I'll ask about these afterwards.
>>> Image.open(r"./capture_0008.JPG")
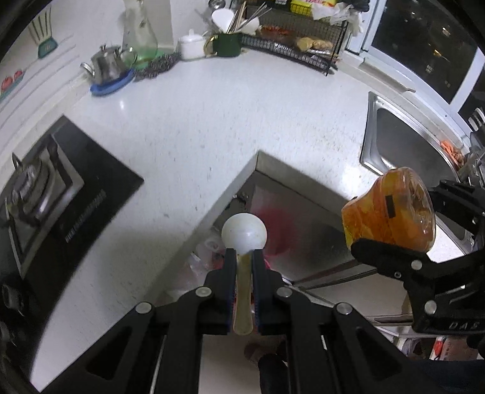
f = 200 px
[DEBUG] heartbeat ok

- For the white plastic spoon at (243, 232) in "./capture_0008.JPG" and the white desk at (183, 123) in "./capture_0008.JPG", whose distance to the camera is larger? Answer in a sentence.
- For the white plastic spoon at (243, 232) in "./capture_0008.JPG" versus the white desk at (183, 123) in "./capture_0008.JPG", the deeper object is the white desk.
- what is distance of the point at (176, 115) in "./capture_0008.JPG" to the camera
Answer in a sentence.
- The z-distance from the camera to the point at (176, 115) in "./capture_0008.JPG" is 302 millimeters.
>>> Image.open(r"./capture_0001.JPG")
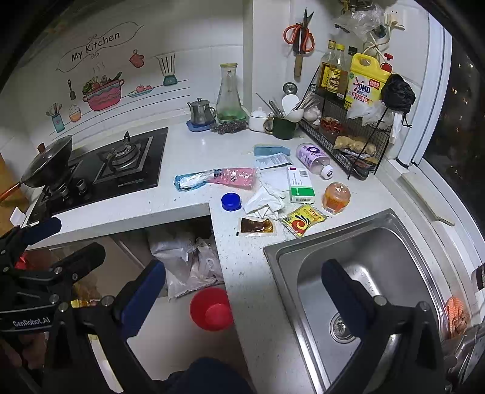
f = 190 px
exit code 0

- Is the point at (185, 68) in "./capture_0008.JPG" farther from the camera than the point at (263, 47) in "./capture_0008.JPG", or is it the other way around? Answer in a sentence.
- As for the point at (185, 68) in "./capture_0008.JPG" and the point at (263, 47) in "./capture_0008.JPG", the farther away is the point at (263, 47) in "./capture_0008.JPG".
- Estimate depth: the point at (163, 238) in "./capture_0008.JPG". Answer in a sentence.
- The camera depth at the point at (163, 238) in "./capture_0008.JPG" is 199 millimeters.
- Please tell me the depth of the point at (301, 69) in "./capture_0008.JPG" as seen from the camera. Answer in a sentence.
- The distance from the camera to the point at (301, 69) in "./capture_0008.JPG" is 455 millimeters.
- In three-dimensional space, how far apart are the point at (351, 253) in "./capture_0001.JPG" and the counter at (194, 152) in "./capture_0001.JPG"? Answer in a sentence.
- The Euclidean distance from the point at (351, 253) in "./capture_0001.JPG" to the counter at (194, 152) in "./capture_0001.JPG" measures 567 millimeters.
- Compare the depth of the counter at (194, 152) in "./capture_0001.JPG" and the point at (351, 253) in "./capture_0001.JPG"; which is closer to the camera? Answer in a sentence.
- Of the counter at (194, 152) in "./capture_0001.JPG" and the point at (351, 253) in "./capture_0001.JPG", the shallower in depth is the point at (351, 253) in "./capture_0001.JPG".
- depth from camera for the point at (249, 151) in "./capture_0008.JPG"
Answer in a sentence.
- From the look of it, the point at (249, 151) in "./capture_0008.JPG" is 268 millimeters from the camera.
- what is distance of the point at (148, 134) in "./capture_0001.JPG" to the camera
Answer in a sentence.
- In camera coordinates, the point at (148, 134) in "./capture_0001.JPG" has a depth of 668 millimeters.
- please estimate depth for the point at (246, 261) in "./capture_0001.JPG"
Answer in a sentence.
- Along the camera's viewing axis, the point at (246, 261) in "./capture_0001.JPG" is 322 millimeters out.
